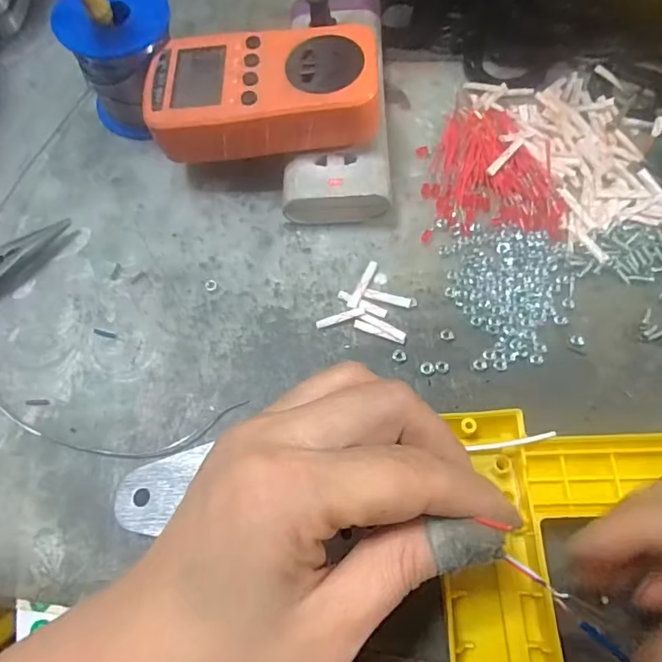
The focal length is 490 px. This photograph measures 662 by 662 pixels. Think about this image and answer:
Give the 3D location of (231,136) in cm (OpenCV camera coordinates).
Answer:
(-5.4, -10.6, 26.8)

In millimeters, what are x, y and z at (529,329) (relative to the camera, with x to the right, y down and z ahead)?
(109, -1, 270)

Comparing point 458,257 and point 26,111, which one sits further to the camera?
point 26,111

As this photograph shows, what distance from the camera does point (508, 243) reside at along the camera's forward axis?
0.290 m

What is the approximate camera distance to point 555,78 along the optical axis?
0.347m

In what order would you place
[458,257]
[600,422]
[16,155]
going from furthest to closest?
1. [16,155]
2. [458,257]
3. [600,422]

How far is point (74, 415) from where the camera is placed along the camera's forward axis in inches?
10.03

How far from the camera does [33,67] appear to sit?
0.354m

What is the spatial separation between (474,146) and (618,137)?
0.095 metres

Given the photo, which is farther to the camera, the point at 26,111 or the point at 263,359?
the point at 26,111

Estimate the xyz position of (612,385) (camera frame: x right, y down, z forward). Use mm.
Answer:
(149, 29, 260)

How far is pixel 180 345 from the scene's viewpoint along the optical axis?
27.0 centimetres

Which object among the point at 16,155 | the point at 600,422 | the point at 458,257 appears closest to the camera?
the point at 600,422

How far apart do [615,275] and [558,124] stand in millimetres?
113

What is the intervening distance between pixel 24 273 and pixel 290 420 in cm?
22.5

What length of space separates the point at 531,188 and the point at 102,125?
0.282m

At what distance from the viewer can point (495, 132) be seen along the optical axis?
314 mm

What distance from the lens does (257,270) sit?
289 millimetres

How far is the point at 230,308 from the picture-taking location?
10.97 inches

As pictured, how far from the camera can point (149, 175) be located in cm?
31.7

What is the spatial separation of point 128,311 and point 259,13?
255mm

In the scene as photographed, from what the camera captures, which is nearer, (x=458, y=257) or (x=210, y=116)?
(x=210, y=116)

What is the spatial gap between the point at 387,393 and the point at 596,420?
0.163 metres
